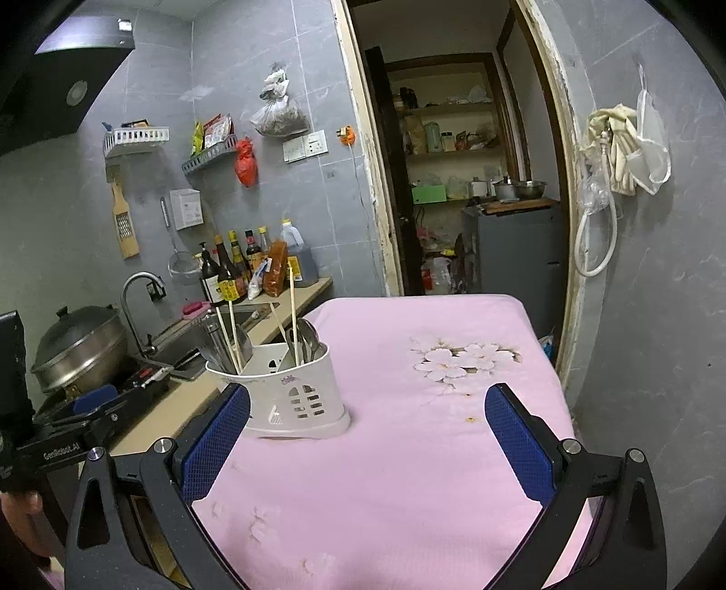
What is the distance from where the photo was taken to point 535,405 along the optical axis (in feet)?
1.069

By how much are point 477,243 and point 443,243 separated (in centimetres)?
90.9

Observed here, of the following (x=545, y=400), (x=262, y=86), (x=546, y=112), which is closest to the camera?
(x=545, y=400)

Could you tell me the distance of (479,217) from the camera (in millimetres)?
1168

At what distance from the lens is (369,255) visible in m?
1.010

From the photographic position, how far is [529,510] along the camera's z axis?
0.190m

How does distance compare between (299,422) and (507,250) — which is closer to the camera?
(299,422)

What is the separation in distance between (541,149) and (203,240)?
1886 millimetres

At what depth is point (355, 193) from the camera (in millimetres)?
923

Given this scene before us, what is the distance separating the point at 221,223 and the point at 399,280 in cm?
82.9

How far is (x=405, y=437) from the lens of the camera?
1.108 ft

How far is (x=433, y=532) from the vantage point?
0.194 m

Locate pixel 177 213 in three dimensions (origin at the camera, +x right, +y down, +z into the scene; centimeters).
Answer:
(-74.7, -36.8, 88.6)

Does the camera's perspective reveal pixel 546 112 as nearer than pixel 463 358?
No

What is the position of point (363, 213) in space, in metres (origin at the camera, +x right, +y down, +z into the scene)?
(-0.004, -0.323, 0.948)

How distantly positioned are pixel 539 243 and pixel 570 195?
17.05 inches

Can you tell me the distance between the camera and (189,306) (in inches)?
38.51

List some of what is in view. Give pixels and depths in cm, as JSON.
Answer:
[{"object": "utensil holder", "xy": [295, 395], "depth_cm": 33.6}]
